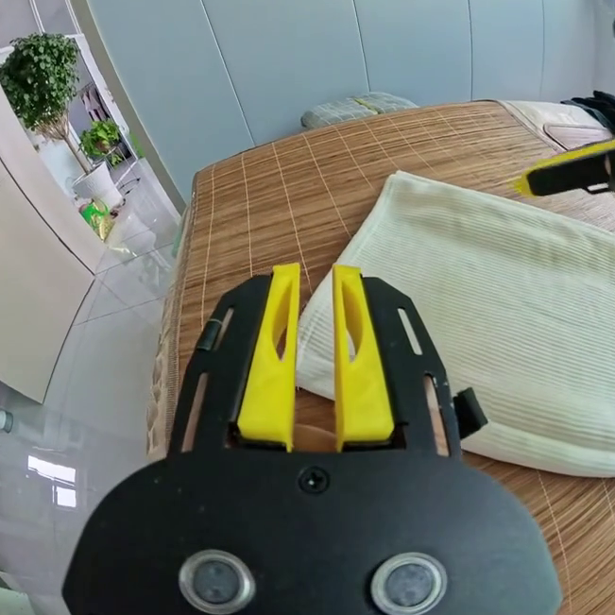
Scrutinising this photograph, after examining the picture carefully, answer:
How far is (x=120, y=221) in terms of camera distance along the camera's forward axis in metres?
1.938

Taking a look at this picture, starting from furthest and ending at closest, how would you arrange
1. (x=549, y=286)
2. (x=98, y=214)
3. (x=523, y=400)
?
(x=98, y=214), (x=549, y=286), (x=523, y=400)

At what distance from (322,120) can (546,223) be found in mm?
687

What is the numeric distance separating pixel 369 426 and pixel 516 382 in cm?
18.7

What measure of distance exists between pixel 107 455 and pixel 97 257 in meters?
1.379

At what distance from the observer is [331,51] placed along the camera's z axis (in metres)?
0.707

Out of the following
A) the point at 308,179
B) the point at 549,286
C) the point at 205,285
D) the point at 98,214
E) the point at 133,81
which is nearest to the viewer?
the point at 549,286

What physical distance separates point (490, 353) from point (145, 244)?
1.949 m

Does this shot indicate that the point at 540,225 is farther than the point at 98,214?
No

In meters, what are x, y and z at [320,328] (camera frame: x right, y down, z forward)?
(0.012, 0.020, 0.249)

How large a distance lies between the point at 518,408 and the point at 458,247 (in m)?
0.179

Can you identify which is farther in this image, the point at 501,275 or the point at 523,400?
the point at 501,275

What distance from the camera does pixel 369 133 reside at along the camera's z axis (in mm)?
418

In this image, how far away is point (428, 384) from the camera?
7.4 cm

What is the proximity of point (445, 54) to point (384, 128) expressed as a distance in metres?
0.899

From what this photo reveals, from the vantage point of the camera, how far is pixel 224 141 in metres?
0.957

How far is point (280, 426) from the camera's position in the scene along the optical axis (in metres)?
0.067

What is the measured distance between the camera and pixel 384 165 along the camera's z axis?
375 mm

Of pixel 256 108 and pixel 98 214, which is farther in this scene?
pixel 98 214

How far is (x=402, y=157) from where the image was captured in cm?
37.8

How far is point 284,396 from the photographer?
0.073 meters

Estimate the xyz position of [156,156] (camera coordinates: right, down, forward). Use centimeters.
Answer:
(-67.7, -64.0, 93.8)

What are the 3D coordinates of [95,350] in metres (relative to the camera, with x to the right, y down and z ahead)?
(-1.087, 0.253, 1.124)
